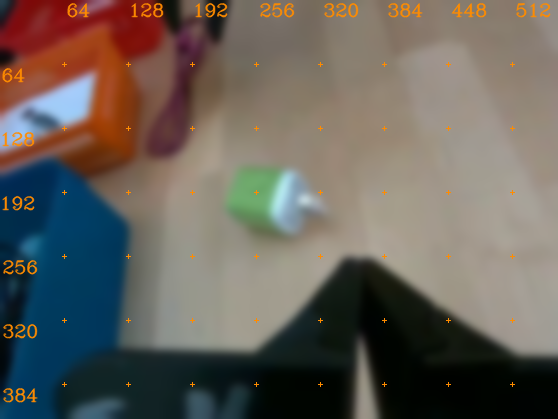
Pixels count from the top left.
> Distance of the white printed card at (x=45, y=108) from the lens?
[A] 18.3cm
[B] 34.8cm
B
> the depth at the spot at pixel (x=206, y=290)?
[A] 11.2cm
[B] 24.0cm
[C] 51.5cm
B
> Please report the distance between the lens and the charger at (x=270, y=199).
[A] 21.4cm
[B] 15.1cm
A
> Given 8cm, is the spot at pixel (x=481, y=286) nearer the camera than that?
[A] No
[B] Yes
A
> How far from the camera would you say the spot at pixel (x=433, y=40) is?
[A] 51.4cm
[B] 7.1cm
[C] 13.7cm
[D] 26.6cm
D
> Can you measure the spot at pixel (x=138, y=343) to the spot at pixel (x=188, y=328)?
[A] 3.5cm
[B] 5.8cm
A
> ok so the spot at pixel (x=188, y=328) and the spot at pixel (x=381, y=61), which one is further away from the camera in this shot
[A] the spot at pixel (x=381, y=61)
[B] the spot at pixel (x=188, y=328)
A
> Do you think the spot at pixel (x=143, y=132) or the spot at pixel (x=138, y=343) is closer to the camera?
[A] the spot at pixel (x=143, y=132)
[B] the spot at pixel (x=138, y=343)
B
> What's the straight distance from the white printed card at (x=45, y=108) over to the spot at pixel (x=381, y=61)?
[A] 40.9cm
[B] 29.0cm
B
